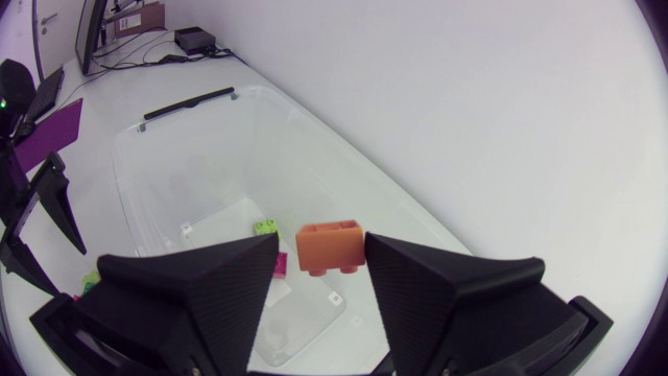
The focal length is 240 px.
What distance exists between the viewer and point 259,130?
283 mm

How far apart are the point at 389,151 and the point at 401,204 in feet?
1.004

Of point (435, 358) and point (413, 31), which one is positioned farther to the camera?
point (413, 31)

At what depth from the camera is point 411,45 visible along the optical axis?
1.166 feet

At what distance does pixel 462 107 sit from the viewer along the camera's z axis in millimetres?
339

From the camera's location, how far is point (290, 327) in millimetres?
249

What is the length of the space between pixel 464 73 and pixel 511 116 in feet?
0.343

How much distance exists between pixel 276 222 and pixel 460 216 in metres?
0.350

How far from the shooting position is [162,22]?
1.312 meters

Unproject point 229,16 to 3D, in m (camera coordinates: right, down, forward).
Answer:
(-0.350, -0.587, 0.676)

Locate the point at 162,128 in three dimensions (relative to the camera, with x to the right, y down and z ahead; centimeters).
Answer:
(-16.3, -4.7, 19.5)

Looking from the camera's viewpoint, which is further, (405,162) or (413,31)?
(405,162)

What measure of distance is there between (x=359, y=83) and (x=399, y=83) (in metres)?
0.091

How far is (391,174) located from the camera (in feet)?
1.627

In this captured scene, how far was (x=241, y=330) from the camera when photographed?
0.234ft

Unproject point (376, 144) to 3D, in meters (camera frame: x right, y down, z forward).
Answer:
(0.110, -0.067, 0.496)

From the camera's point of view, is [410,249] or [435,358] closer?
[435,358]

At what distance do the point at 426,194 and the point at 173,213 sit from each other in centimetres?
44.8

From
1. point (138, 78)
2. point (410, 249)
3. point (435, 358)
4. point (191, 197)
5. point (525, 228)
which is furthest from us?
point (138, 78)

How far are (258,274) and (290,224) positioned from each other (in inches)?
8.65

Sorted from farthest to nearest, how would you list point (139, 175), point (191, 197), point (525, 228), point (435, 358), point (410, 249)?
point (525, 228) > point (191, 197) > point (139, 175) > point (410, 249) > point (435, 358)

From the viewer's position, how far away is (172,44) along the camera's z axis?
2.454 ft

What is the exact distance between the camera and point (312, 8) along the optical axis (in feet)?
1.490
